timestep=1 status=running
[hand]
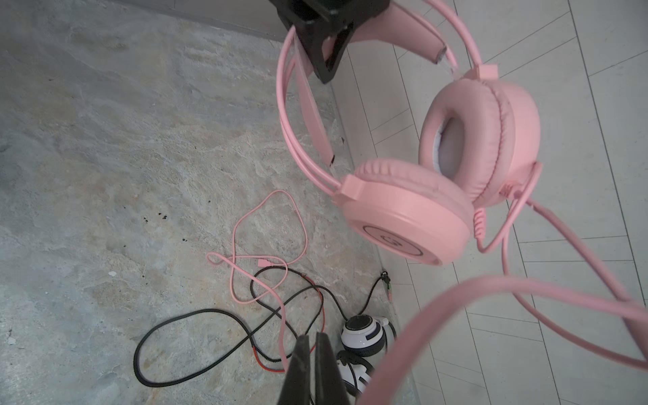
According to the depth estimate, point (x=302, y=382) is 6.8 cm from the camera.
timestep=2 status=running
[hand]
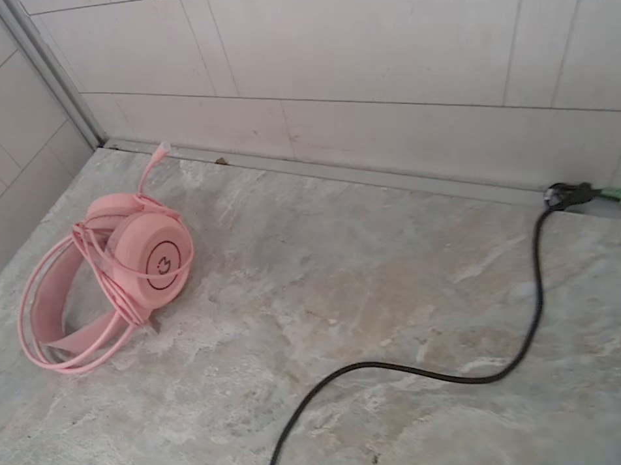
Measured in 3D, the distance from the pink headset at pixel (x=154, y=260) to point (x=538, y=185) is 40.0 cm.
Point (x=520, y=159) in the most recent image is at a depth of 49.8 cm.
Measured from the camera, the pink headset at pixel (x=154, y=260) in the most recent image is 44.3 cm away.
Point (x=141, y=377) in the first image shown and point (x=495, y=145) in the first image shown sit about 49.6 cm from each other.
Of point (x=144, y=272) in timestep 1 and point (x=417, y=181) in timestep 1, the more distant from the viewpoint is point (x=144, y=272) in timestep 1.
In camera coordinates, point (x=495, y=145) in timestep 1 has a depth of 15.8 cm.
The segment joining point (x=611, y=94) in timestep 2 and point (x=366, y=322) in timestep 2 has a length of 25.8 cm.
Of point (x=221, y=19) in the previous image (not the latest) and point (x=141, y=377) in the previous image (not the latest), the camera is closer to point (x=141, y=377) in the previous image (not the latest).
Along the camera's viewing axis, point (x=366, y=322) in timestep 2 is 43.1 cm out.
